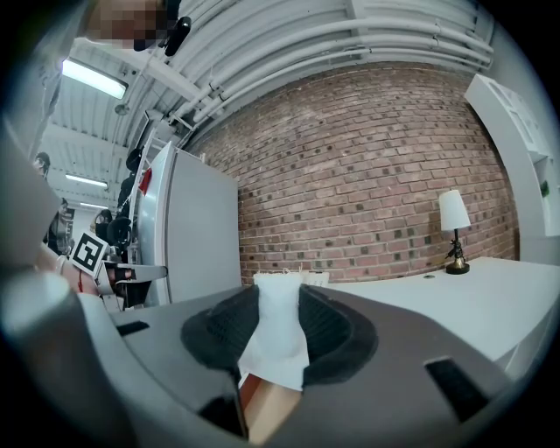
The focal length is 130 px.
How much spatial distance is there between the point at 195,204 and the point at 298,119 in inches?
37.10

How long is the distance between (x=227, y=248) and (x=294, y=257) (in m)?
0.420

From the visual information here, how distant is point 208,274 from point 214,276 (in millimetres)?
46

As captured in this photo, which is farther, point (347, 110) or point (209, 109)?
point (209, 109)

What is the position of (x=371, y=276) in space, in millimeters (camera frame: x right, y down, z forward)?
(483, 286, 585)

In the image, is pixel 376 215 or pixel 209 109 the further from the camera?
pixel 209 109

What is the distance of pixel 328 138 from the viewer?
75.2cm

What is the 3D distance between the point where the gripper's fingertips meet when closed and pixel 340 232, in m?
0.669

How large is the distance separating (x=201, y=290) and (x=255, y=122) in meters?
1.378

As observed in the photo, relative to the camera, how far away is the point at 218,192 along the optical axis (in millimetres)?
781

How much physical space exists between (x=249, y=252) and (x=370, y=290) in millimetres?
769

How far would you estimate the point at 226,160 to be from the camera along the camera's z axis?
116.0cm

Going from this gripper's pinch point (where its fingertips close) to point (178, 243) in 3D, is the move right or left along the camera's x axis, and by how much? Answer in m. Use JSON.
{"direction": "left", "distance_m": 0.451}

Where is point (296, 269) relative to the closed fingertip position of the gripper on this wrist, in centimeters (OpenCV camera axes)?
(10.8, 22.9, 66.5)

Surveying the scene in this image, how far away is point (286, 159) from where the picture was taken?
0.871 meters

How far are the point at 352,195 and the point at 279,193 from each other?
0.450m

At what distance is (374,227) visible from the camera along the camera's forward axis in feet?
1.994

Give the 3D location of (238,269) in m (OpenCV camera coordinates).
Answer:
(-0.279, 0.323, 0.849)

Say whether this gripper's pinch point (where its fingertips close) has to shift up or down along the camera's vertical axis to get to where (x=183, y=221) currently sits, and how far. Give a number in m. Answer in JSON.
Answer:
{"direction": "up", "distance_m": 0.056}

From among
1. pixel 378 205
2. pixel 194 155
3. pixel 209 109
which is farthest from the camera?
pixel 194 155

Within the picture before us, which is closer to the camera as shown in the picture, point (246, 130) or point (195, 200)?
point (195, 200)

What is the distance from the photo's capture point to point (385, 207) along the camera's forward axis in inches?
23.16

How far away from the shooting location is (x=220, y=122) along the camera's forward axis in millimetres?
1329

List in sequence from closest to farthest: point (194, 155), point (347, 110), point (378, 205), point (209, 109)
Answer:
point (378, 205) → point (347, 110) → point (209, 109) → point (194, 155)

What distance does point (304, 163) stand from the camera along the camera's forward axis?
0.813m

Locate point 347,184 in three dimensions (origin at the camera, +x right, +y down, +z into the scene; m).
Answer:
(0.387, -0.217, 0.686)

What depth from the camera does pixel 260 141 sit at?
99.6 cm
